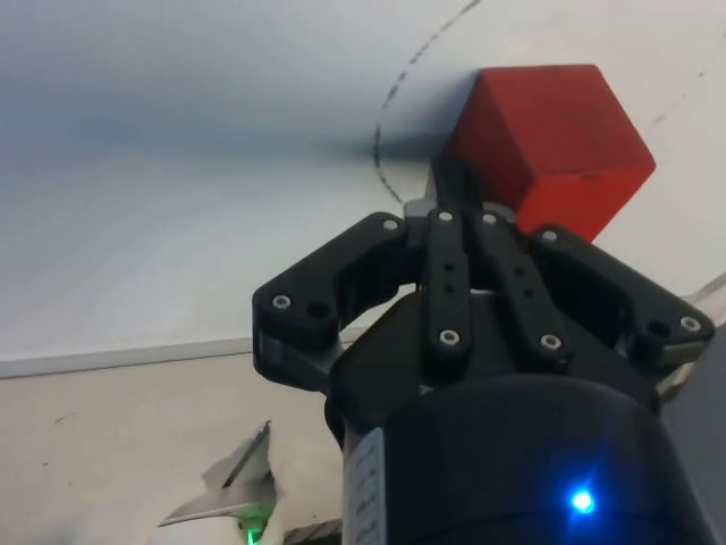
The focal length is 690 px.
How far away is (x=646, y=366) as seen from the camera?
0.509ft

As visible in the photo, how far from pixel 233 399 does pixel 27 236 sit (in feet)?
0.778

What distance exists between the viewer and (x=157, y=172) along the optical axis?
25.0cm

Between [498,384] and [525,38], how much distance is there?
0.164 meters

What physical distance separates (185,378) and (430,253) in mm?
297

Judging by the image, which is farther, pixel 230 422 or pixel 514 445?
pixel 230 422

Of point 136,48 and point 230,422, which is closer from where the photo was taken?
point 136,48

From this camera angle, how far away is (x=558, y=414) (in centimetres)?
11.3

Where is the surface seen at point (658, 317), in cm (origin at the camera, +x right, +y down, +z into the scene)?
(6.7, 0.7, 15.9)

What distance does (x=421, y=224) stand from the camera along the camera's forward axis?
19.5 cm

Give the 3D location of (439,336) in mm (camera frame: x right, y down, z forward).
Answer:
(15, 10, 136)

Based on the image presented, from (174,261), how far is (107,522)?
410mm

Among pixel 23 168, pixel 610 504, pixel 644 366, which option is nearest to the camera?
pixel 610 504

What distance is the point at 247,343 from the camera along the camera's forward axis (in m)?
0.393

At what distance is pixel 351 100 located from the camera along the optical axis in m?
0.245

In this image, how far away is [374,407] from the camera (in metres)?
0.129

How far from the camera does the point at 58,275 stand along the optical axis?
289 millimetres

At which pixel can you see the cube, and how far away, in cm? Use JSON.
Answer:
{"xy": [551, 131], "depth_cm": 23.4}
